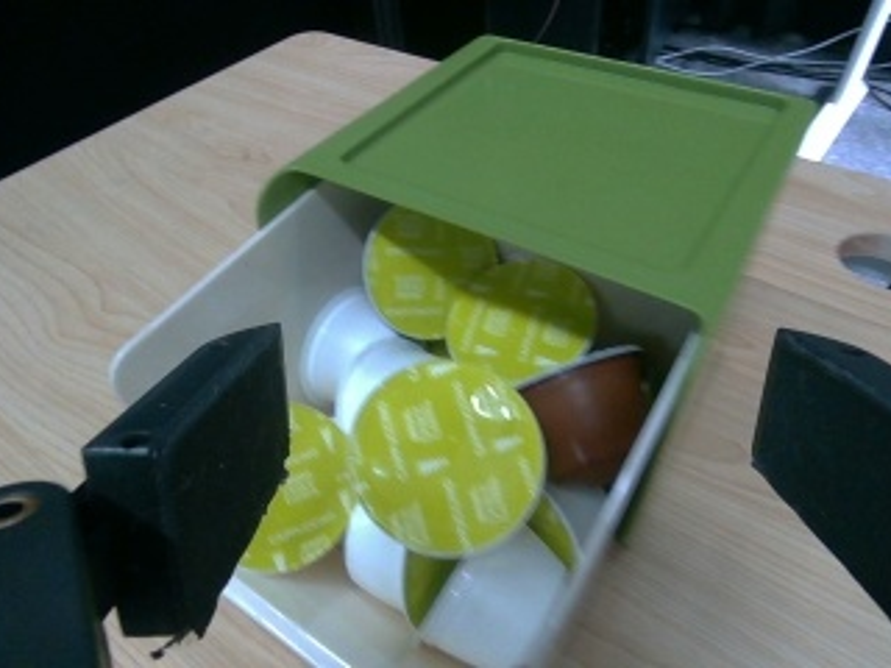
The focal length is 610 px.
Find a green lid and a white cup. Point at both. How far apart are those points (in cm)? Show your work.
Green lid: pixel (602, 160), depth ≈ 19.6 cm
White cup: pixel (485, 622), depth ≈ 17.3 cm
Gap in the image plane ≈ 14.4 cm
Depth gap = 19.6 - 17.3 = 2.3 cm
Distance = sqrt(gap in the image plane^2 + depth gap^2) = sqrt(14.4^2 + 2.3^2) = 14.6 cm
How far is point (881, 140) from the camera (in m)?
1.51
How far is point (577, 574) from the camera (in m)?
0.12
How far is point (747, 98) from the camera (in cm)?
21.7
